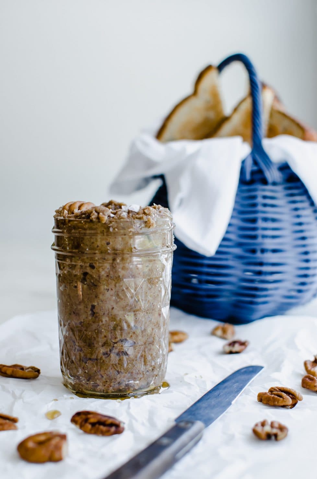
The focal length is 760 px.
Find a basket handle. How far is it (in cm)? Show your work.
Pixel: (256, 125)
Opposite edges: (240, 53), (267, 182)
Apparent size = sqrt((267 - 240)^2 + (182 - 53)^2) = 132 px
True size: about 10.0 cm
Depth = focal length * true size / apparent size = 760 * 10.0 / 132 = 57.6 cm
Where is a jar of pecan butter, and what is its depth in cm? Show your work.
Pixel: (113, 296)
Opposite edges: (112, 201), (113, 396)
Apparent size = sqrt((113 - 112)^2 + (396 - 201)^2) = 195 px
True size: about 11.1 cm
Depth = focal length * true size / apparent size = 760 * 11.1 / 195 = 43.3 cm
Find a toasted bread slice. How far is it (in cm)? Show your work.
Pixel: (195, 110)
Opposite edges: (171, 140), (218, 73)
Apparent size = sqrt((218 - 171)^2 + (140 - 73)^2) = 82 px
True size: about 7.1 cm
Depth = focal length * true size / apparent size = 760 * 7.1 / 82 = 65.8 cm
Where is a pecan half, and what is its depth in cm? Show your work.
Pixel: (97, 423)
Opposite edges: (71, 418), (124, 429)
Apparent size = sqrt((124 - 71)^2 + (429 - 418)^2) = 54 px
True size: about 2.8 cm
Depth = focal length * true size / apparent size = 760 * 2.8 / 54 = 39.4 cm
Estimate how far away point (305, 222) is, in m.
0.592
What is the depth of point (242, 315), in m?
0.594
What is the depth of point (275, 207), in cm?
58.1
